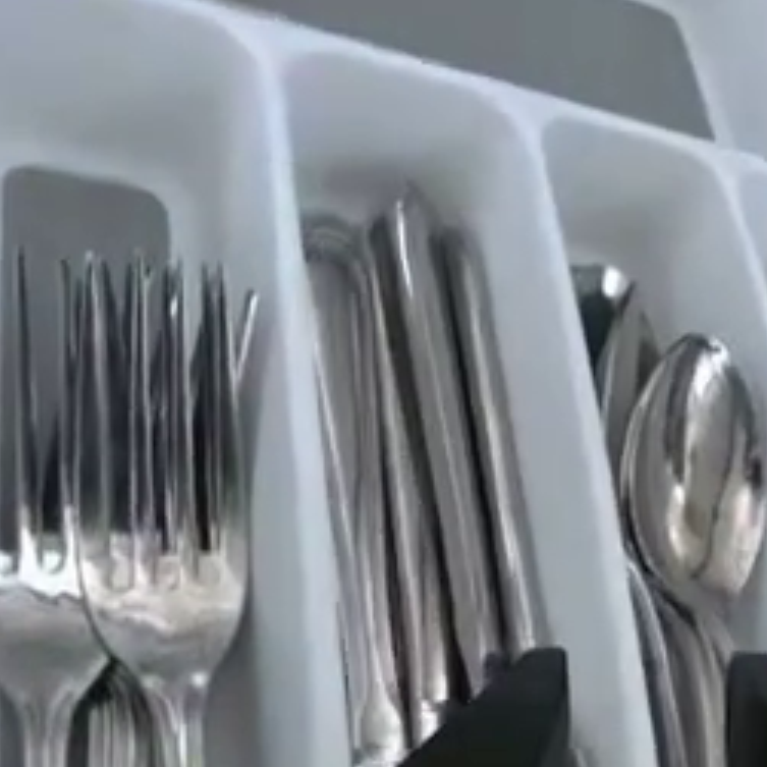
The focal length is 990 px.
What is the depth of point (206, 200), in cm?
20.7
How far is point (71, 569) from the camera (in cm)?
16.3
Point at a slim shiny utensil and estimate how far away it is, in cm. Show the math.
Position in the image: (169, 545)
Opposite edges: (84, 571), (245, 571)
Size in pixels = 245 - 84 = 161 px
True size ≈ 2.6 cm
Depth = focal length * true size / size in pixels = 990 * 2.6 / 161 = 16.0 cm
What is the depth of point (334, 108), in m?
0.210
